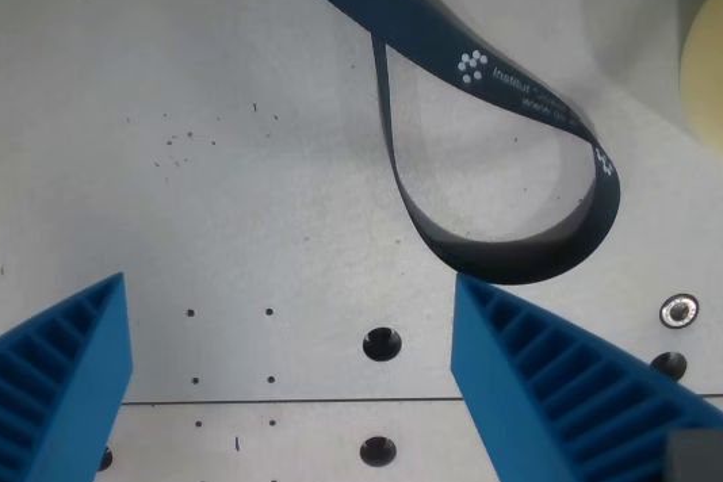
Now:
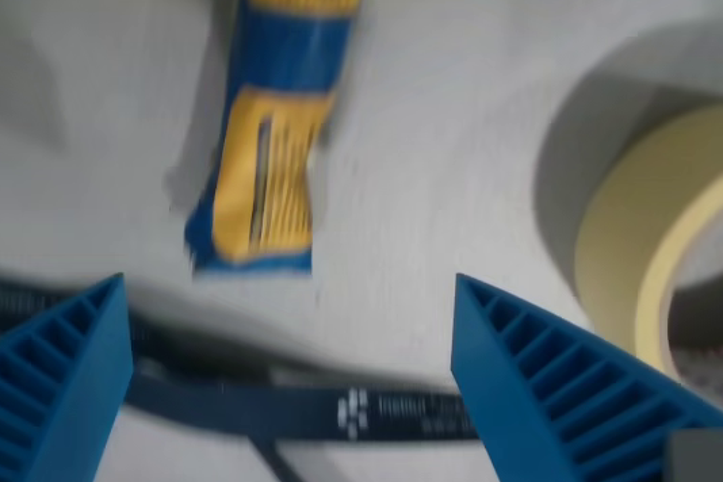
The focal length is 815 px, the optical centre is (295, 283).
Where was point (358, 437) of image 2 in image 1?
[467, 90]
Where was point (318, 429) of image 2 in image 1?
[439, 68]
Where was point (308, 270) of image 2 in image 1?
out of view
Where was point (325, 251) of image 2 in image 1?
out of view
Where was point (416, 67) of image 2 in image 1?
out of view
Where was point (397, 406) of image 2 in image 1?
[506, 81]
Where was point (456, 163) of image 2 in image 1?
out of view
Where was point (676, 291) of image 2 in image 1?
out of view
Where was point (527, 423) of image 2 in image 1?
on the gripper
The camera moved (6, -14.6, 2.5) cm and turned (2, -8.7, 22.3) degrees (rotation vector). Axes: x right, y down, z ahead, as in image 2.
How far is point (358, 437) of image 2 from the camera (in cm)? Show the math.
Same point in image 1: (467, 90)
Lens distortion: small
Without the rotation = (467, 90) rotated by (-2, 8.7, -22.3) degrees = (511, 36)
Disparity in y = 36 - 437 = -401 px
Pixels from centre = 36 - 283 = -247 px
Depth = (focal length · move down - pixels from centre · move ahead) / disparity = (815 · (-14.6) - (-247) · 2.5) / (-401) = (-11899 - (-617.5)) / (-401) = -11281.5 / (-401) = 28.1 cm
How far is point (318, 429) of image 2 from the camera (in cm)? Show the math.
Same point in image 1: (439, 68)
Lens distortion: small
Without the rotation = (439, 68) rotated by (-2, 8.7, -22.3) degrees = (475, 28)
Disparity in y = 28 - 429 = -401 px
Pixels from centre = 28 - 283 = -255 px
Depth = (focal length · move down - pixels from centre · move ahead) / disparity = (815 · (-14.6) - (-255) · 2.5) / (-401) = (-11899 - (-637.5)) / (-401) = -11261.5 / (-401) = 28.1 cm
